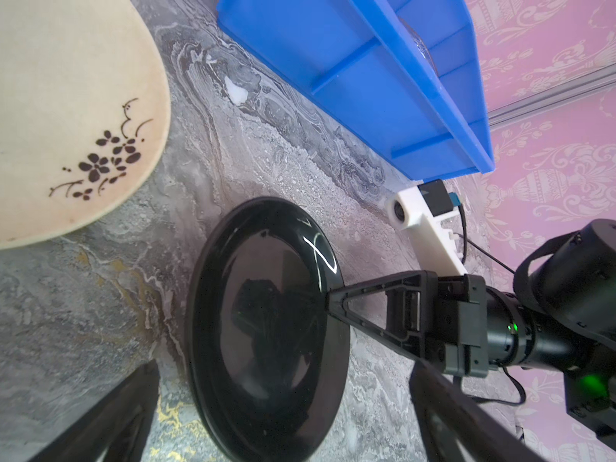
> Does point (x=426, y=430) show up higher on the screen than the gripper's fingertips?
No.
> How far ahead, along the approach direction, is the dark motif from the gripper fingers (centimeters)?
6.9 centimetres along the approach axis.
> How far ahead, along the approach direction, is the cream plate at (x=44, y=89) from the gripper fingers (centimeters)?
7.6 centimetres along the approach axis.
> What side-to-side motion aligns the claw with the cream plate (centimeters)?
11.5 centimetres to the left or so.
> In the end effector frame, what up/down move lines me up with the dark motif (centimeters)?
Roughly 5.5 centimetres up.
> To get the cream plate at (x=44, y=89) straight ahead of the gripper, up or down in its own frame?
Move the gripper up.
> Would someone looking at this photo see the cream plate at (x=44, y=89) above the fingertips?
Yes.
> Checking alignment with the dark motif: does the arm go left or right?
Left, that's it.
